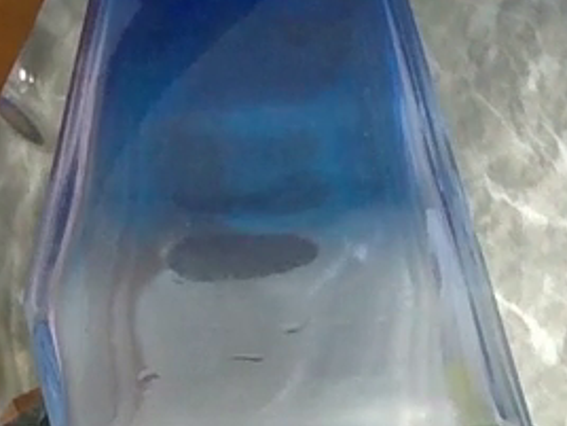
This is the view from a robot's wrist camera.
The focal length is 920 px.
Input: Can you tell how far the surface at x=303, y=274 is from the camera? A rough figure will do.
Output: 5 in
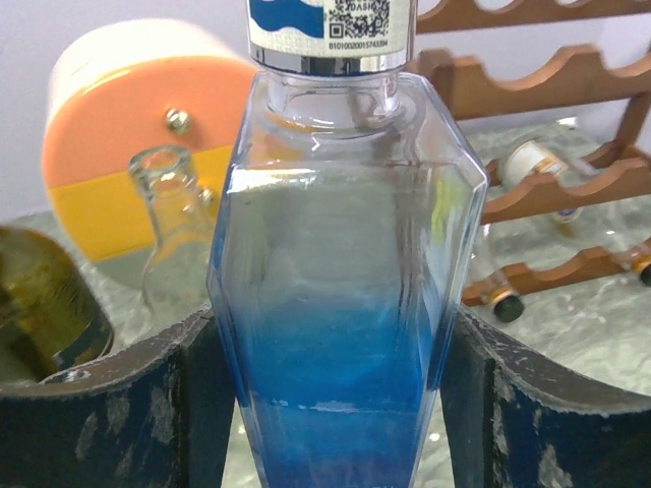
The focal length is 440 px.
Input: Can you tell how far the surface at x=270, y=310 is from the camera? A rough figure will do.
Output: 4 in
